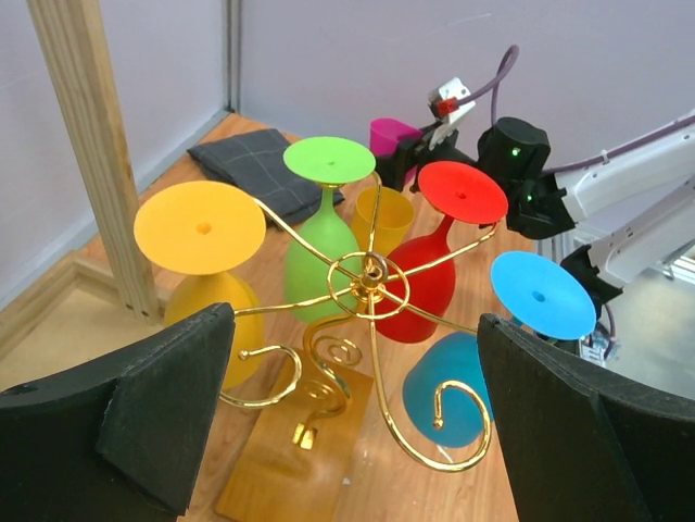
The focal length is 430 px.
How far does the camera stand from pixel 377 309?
30.4 centimetres

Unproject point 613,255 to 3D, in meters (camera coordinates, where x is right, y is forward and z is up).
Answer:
(0.365, 0.593, 0.014)

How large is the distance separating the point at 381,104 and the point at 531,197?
460 mm

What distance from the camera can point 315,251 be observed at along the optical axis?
11.64 inches

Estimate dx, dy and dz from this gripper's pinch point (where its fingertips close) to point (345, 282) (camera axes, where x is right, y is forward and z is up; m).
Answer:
(-0.007, 0.253, 0.002)

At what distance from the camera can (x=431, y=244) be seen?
0.382 meters

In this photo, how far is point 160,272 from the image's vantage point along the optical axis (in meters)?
0.634

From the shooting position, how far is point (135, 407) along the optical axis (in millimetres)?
86

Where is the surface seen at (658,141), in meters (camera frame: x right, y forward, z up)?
(0.344, 0.473, 0.139)

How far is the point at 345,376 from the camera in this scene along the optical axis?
0.569 meters

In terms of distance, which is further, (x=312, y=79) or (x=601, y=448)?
(x=312, y=79)

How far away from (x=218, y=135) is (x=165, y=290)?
441 millimetres

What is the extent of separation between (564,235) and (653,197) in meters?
0.181

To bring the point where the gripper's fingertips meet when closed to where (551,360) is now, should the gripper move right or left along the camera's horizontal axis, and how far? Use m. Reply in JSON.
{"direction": "right", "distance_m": 0.047}

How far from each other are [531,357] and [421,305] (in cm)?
29.8

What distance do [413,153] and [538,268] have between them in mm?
303

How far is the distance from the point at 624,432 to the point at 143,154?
2.737 ft

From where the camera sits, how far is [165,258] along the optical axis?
0.237 m

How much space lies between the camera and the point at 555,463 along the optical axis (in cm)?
9.0

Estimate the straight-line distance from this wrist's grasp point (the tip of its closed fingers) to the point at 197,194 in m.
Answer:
0.170

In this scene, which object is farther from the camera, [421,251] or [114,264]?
[114,264]

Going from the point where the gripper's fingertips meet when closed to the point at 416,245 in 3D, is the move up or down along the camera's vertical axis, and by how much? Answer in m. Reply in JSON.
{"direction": "up", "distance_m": 0.037}

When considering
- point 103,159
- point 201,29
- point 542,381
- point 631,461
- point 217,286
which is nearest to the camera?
point 631,461

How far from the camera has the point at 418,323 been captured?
1.352 feet

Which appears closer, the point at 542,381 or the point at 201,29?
the point at 542,381

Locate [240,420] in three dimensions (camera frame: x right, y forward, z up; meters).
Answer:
(-0.140, 0.521, -0.192)

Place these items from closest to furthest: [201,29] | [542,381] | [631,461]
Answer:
[631,461]
[542,381]
[201,29]
